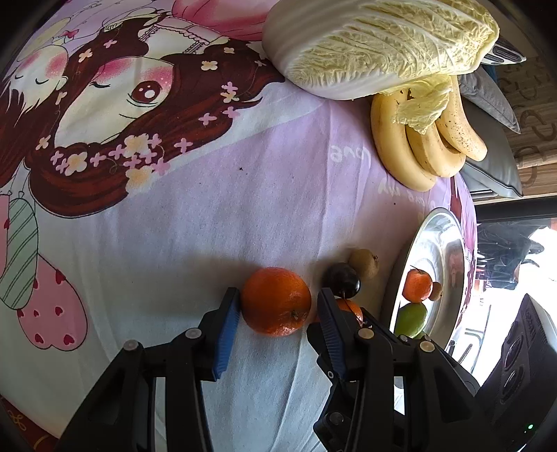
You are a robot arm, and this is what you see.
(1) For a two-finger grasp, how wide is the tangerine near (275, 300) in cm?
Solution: approximately 4.0 cm
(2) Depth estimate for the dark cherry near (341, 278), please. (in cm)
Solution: approximately 14.1 cm
